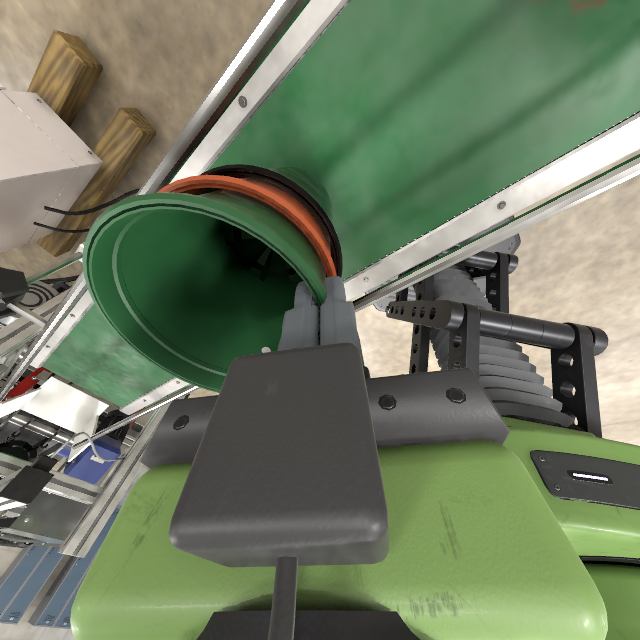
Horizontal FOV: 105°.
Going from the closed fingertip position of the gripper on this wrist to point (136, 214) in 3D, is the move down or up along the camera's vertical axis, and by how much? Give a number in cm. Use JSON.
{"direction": "up", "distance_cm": 3.6}

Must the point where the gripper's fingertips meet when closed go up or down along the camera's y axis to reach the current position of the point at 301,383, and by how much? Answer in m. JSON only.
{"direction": "down", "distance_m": 0.028}

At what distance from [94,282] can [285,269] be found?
18.3cm

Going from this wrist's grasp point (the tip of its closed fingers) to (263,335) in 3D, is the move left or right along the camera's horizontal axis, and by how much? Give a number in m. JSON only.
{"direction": "left", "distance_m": 0.057}

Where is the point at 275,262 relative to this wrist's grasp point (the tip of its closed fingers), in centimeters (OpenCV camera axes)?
(-5.5, -5.4, 13.5)

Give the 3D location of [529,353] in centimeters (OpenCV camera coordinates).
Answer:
(119.1, 19.0, 138.7)

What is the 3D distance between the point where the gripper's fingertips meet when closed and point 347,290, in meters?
0.255

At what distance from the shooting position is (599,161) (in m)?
0.265

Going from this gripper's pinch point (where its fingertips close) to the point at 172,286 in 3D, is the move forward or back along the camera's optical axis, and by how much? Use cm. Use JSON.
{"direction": "forward", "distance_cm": 4.6}

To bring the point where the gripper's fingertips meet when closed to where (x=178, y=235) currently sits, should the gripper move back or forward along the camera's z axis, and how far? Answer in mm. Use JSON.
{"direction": "forward", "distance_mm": 36}

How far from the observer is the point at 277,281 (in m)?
0.300

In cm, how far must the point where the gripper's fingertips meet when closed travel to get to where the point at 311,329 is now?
4.9

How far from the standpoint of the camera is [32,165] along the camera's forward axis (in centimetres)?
73.4

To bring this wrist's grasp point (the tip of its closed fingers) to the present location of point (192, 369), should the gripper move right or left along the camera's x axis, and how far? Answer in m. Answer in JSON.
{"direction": "left", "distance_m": 0.106}

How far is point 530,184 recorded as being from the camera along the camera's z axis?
285mm

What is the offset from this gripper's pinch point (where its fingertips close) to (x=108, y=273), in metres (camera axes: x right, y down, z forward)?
(-0.129, -0.013, -0.010)

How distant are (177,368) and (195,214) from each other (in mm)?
124

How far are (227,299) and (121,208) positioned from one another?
0.481 feet

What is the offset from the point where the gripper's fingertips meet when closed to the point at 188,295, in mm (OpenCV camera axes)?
(-120, -7, 62)

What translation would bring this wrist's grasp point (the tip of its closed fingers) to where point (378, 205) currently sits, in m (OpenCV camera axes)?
(0.075, -0.136, 0.163)
